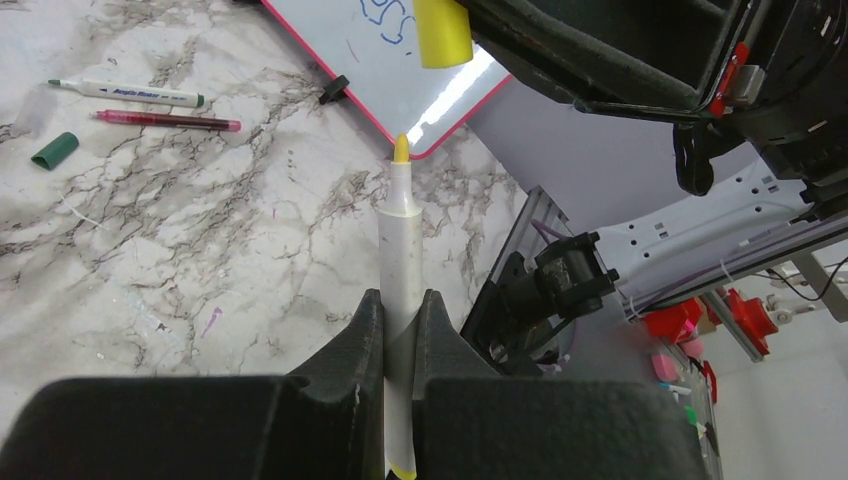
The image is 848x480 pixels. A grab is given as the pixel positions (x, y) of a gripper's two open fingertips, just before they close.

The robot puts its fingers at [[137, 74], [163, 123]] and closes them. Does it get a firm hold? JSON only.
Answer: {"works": true}

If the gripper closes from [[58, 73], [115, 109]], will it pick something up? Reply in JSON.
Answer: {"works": false, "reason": "slips"}

